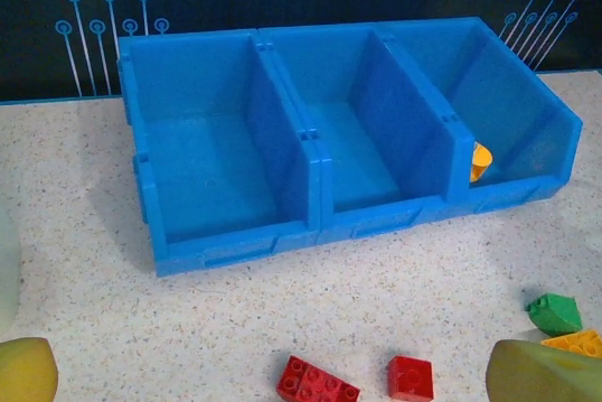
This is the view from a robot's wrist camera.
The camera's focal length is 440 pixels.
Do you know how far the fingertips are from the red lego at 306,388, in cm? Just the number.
28.5
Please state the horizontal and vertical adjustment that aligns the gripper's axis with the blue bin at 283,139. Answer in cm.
1.2 right and 6.3 down
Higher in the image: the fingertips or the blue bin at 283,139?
the blue bin at 283,139
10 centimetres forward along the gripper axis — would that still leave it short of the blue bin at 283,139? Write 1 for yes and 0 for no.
1
